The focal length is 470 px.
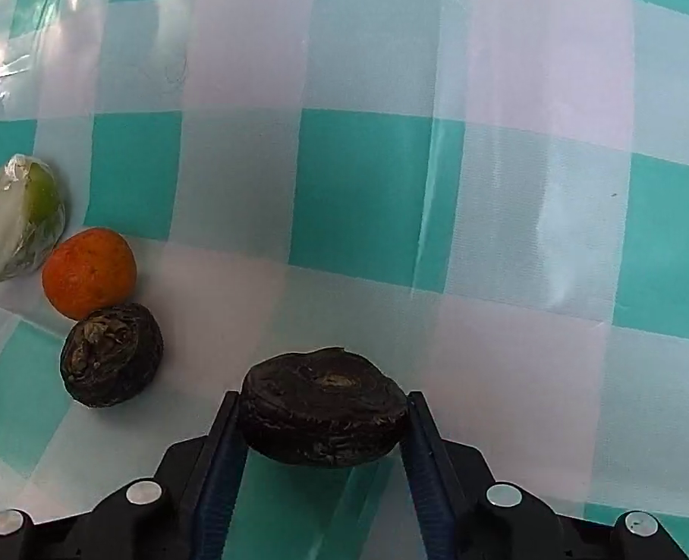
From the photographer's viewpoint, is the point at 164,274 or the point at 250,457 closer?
the point at 250,457

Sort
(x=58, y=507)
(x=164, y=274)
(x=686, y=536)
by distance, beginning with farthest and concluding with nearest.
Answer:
(x=164, y=274), (x=58, y=507), (x=686, y=536)

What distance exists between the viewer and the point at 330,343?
15.1 centimetres

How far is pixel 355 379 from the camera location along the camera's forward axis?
4.42 inches

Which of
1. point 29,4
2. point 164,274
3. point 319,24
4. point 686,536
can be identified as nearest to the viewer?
point 686,536

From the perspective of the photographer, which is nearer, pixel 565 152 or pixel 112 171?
pixel 565 152

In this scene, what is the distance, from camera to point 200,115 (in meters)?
0.173

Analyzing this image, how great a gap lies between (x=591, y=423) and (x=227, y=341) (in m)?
0.122

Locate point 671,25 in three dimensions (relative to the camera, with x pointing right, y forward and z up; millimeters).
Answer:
(113, 113, 87)

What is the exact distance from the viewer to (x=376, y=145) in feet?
0.494

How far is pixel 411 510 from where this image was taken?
0.115 meters

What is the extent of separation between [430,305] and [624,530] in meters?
0.097

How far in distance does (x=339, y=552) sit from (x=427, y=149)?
0.404 ft

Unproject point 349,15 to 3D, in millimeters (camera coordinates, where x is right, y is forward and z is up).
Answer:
(3, 144, 92)

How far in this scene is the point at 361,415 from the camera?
10.1 cm

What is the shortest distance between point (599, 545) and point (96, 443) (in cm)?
14.8

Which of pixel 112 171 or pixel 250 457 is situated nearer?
pixel 250 457

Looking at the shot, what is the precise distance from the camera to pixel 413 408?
0.110 m

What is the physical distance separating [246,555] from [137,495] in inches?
2.06

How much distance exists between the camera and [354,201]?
0.515 feet

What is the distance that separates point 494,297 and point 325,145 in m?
0.076

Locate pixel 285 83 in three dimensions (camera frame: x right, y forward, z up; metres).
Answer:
(-0.021, 0.157, 0.071)

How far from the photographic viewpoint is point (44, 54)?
202mm
